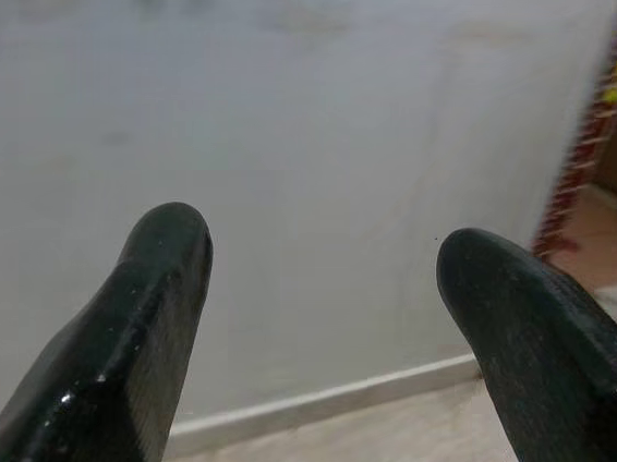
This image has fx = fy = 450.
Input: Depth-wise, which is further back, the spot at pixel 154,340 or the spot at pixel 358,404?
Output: spot at pixel 358,404
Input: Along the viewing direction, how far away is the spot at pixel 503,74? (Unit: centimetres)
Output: 75.6
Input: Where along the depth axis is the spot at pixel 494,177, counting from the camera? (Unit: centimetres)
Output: 82.8
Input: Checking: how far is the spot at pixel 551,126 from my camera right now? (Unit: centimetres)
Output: 82.5
